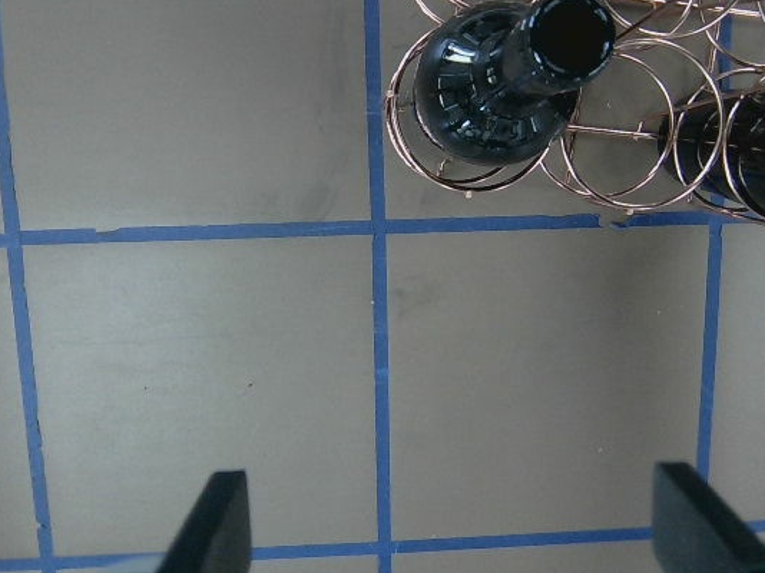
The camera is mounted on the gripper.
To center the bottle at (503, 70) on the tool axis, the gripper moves 2.6 centimetres right and 11.0 centimetres up.
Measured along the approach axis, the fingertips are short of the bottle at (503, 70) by 8.7 centimetres.
